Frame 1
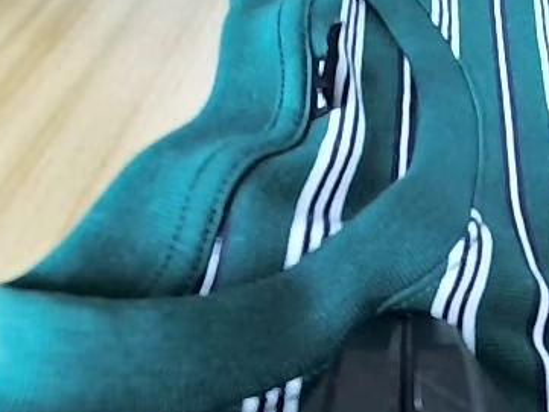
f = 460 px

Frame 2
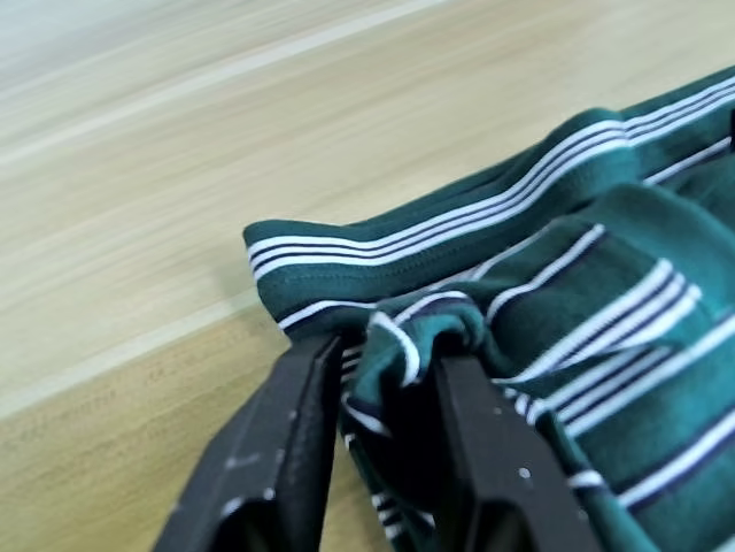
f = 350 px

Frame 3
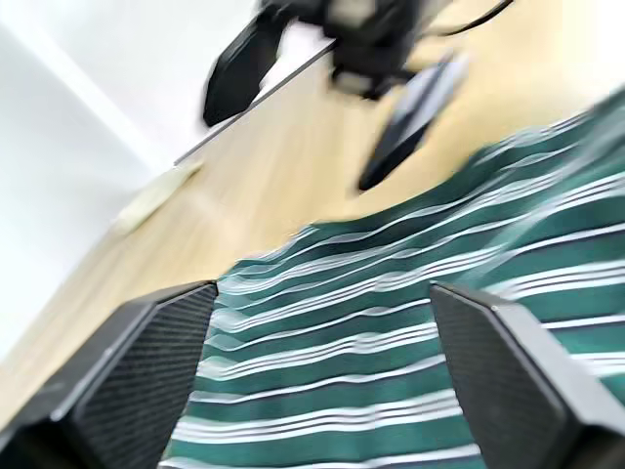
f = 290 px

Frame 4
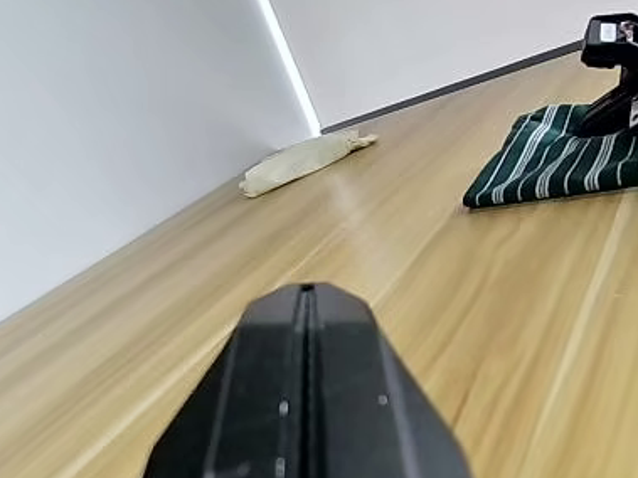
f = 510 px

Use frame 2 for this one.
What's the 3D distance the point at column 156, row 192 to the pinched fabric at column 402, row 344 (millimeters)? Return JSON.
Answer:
{"estimate_mm": 134}
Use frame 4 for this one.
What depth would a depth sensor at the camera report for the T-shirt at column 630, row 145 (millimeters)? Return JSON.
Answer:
{"estimate_mm": 375}
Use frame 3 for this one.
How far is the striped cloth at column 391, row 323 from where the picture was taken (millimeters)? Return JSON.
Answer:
{"estimate_mm": 164}
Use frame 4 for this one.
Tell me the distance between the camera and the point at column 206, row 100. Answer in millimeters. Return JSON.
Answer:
{"estimate_mm": 927}
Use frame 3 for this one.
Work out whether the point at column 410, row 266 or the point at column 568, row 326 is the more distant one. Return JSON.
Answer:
{"estimate": "point at column 410, row 266"}
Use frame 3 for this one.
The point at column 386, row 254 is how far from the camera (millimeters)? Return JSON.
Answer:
{"estimate_mm": 199}
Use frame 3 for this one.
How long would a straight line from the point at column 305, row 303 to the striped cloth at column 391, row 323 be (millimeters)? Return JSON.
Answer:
{"estimate_mm": 69}
